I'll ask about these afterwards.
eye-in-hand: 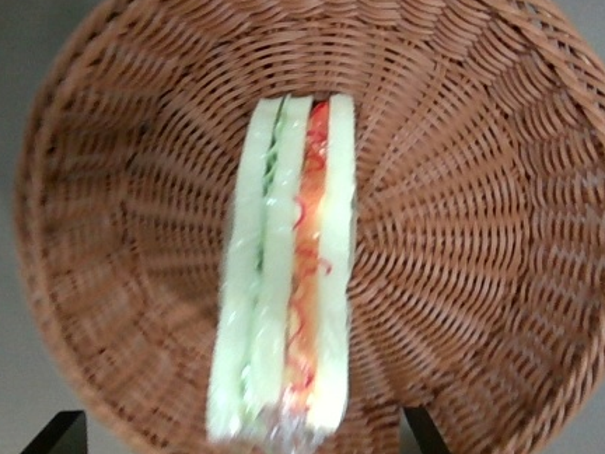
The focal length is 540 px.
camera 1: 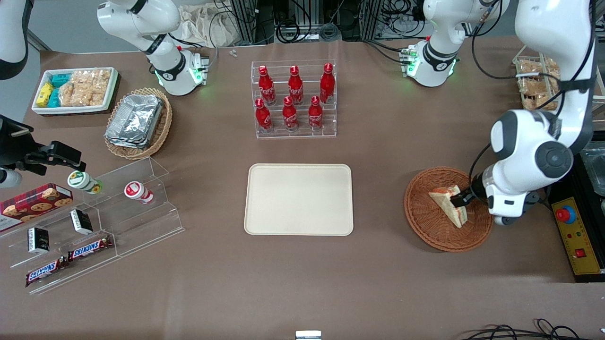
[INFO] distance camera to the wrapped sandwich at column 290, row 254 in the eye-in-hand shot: 21.6 cm.
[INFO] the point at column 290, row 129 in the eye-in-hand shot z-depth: 24.3 cm.
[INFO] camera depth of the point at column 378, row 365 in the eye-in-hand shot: 31.1 cm.
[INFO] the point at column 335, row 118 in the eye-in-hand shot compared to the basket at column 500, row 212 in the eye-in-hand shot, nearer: The point at column 335, row 118 in the eye-in-hand shot.
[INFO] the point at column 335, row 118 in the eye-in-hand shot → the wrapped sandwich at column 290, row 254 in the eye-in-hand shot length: 6.8 cm.
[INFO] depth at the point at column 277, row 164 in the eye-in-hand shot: 23.4 cm.
